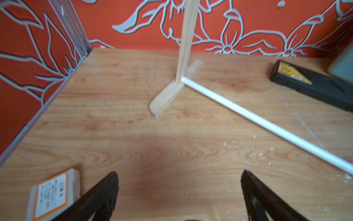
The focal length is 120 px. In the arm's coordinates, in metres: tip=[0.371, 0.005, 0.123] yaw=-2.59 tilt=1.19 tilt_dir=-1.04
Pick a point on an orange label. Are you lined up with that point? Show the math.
Orange label: pixel (53, 193)
Where the gripper would land if lowered straight down: (175, 198)
Offset right in the picture ≈ -0.158 m
Offset up in the picture ≈ 0.002 m
Picture right, in the arm's axes = (cos(yaw), sin(yaw)) = (cos(-2.59), sin(-2.59)) = (-0.852, -0.524)
Picture up, in the arm's axes = (-sin(yaw), cos(yaw)) = (0.524, -0.852)
Move = offset right * picture right + offset up * picture up = -0.158 * (-0.852, -0.524) + 0.002 * (0.524, -0.852) = (0.136, 0.081) m
New position = tip + move = (0.371, 0.005) + (0.136, 0.081) = (0.507, 0.086) m
Distance to move = sqrt(0.136^2 + 0.081^2) = 0.158 m
Lined up (within 0.02 m)? 0.158 >= 0.02, so no
